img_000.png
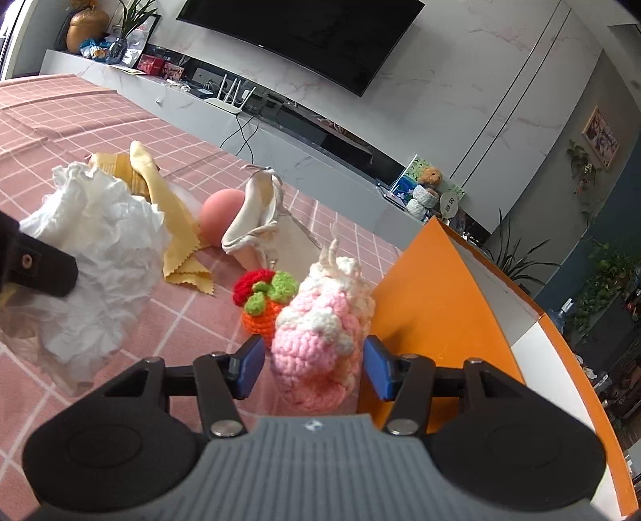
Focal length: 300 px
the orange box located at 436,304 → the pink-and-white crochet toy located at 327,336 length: 0.08 metres
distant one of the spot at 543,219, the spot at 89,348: the spot at 543,219
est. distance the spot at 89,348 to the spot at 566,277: 2.75 metres
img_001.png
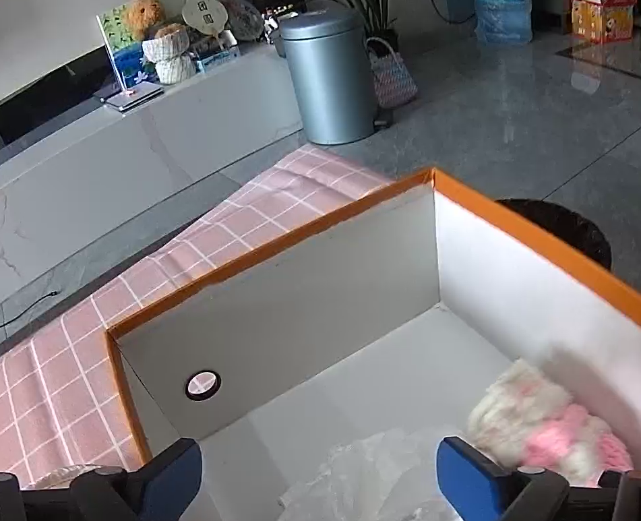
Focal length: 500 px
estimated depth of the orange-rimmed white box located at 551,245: 0.23 metres
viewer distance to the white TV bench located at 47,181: 1.24 metres
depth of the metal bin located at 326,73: 1.40 metres
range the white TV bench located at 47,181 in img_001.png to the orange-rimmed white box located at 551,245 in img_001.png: 1.35 metres
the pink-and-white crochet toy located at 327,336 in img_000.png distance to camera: 0.15 metres
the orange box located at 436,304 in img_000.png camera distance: 0.18 metres
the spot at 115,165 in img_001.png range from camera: 1.35 metres
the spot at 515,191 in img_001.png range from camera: 1.19 metres
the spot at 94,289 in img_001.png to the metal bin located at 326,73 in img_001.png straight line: 0.88 metres
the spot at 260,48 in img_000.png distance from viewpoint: 1.32 metres
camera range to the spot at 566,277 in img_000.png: 1.82 metres
